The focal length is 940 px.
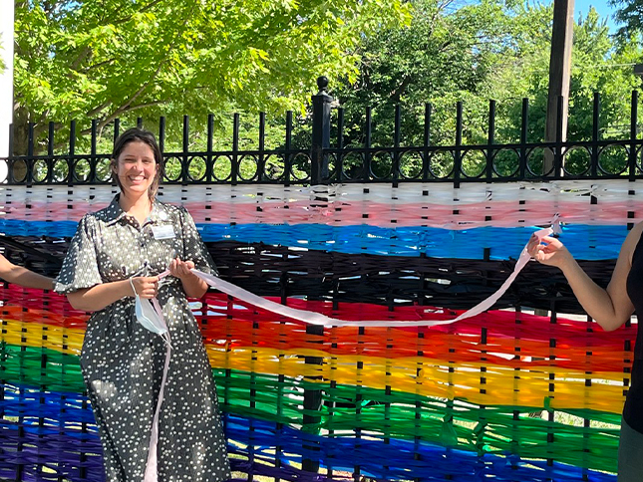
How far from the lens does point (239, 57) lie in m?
8.59

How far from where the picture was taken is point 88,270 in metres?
3.81

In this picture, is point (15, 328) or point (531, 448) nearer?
point (531, 448)

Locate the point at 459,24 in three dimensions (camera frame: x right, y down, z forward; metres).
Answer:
(4.57, -7.19, 31.40)

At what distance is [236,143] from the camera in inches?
172

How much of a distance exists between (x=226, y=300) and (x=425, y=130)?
119 cm

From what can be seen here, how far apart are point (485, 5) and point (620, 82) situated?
16276mm

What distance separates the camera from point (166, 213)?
13.2 feet

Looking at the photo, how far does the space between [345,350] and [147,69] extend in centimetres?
532

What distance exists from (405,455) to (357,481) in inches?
10.7

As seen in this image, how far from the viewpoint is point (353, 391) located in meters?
3.97

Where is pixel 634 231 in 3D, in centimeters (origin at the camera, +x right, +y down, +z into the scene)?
(104, -3, 312)

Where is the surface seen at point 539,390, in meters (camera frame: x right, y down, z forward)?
(0.83, 0.57, 3.54)

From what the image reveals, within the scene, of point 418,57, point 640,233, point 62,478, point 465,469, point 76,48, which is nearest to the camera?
point 640,233

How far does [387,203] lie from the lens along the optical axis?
3.94 metres

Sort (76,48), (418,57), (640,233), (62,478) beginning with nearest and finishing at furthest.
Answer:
(640,233)
(62,478)
(76,48)
(418,57)

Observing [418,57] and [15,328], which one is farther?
[418,57]

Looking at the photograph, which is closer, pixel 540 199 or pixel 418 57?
pixel 540 199

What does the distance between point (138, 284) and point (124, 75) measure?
542 cm

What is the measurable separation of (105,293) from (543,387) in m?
1.75

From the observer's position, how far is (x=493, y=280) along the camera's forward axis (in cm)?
367

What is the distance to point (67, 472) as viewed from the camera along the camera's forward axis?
15.6 feet

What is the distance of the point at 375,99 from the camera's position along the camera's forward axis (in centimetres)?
2832
